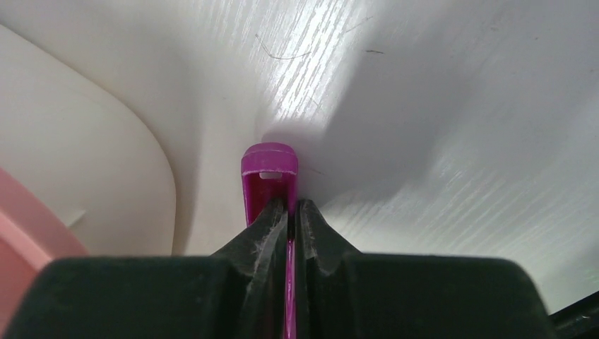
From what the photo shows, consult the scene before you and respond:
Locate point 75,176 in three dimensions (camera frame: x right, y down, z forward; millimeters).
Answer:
(-72, 3, 97)

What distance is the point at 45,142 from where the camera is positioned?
9.5cm

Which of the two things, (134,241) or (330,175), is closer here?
(134,241)

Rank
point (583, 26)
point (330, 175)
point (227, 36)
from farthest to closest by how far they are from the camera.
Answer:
point (330, 175) > point (227, 36) > point (583, 26)

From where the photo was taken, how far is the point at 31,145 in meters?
0.091

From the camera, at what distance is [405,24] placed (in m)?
0.103

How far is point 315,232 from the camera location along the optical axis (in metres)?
0.101

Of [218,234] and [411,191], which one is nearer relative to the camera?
[411,191]

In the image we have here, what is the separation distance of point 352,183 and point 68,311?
12.0 cm

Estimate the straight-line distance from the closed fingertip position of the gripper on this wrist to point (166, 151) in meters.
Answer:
0.071

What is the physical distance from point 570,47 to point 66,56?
202 mm

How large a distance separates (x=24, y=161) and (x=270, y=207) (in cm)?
8.1

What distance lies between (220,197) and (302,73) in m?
0.083

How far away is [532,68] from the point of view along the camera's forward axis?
0.324 ft

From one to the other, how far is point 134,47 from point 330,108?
90 mm

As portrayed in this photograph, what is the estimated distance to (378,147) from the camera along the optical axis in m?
0.128

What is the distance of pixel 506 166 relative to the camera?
0.382 ft

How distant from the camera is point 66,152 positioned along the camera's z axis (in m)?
0.099

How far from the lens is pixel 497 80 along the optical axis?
103mm

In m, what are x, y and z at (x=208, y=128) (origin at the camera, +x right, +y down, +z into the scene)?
(-0.042, -0.019, 0.144)

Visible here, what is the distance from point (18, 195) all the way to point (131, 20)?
0.086 meters

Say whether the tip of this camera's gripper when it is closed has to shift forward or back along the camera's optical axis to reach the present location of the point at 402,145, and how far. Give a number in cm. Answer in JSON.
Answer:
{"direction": "back", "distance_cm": 2.5}

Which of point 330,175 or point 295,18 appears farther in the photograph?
point 330,175

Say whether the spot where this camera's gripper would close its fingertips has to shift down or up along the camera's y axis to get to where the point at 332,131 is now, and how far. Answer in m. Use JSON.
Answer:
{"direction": "up", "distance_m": 0.034}

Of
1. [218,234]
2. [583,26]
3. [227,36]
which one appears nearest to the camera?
[583,26]

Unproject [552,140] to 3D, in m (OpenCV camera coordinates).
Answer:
(0.091, -0.010, 0.108)

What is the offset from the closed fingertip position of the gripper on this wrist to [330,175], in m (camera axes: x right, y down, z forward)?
(0.018, -0.015, -0.008)
